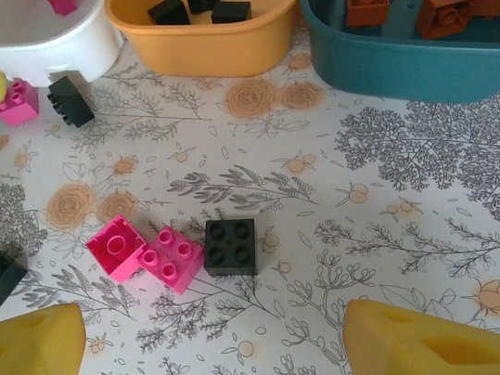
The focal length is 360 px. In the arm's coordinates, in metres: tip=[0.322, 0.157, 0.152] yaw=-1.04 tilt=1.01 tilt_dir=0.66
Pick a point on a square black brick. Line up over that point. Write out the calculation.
Square black brick: at (229, 245)
Spot straight below the gripper: (262, 368)
Gap right in the picture ≈ -0.012 m
Gap up in the picture ≈ 0.068 m
Picture right, in the arm's axes = (cos(yaw), sin(yaw)) = (cos(-1.04), sin(-1.04)) = (0.506, -0.862)
Picture up, in the arm's axes = (-sin(yaw), cos(yaw)) = (0.862, 0.506)
Move = gap right × picture right + gap up × picture up = -0.012 × (0.506, -0.862) + 0.068 × (0.862, 0.506) = (0.053, 0.045) m
Goal = tip + move = (0.322, 0.157) + (0.053, 0.045) = (0.375, 0.202) m
Distance to move = √(0.053² + 0.045²) = 0.070 m
Lined up already (within 0.02 m)? 0.070 ≥ 0.02, so no
